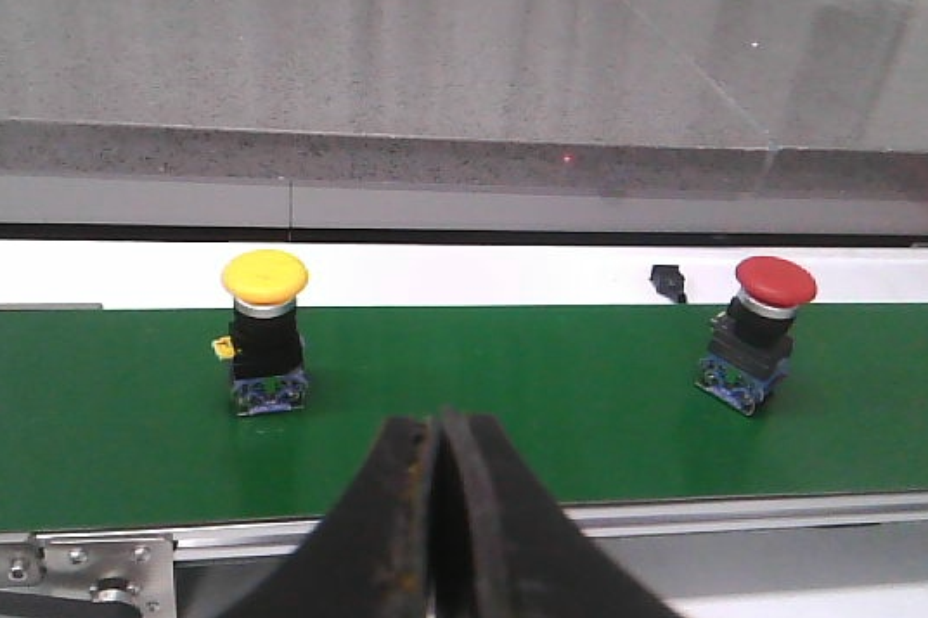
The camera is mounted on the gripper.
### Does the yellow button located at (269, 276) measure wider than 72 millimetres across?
Nope

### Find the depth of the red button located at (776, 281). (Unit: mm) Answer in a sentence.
It's roughly 408 millimetres from the lens.

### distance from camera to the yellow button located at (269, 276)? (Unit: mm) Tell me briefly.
Looks like 379 millimetres.

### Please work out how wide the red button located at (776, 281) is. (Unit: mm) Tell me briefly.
Close to 36 millimetres.

